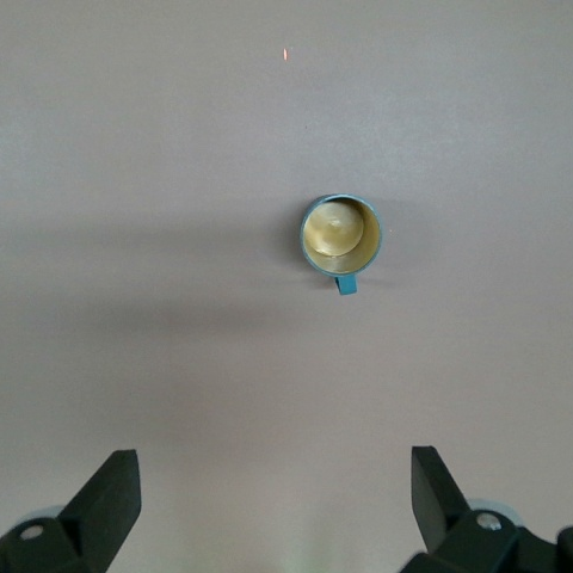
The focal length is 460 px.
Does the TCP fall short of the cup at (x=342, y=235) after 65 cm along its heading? no
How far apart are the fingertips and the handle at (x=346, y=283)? 34.8 cm
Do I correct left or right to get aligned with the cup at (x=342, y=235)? right
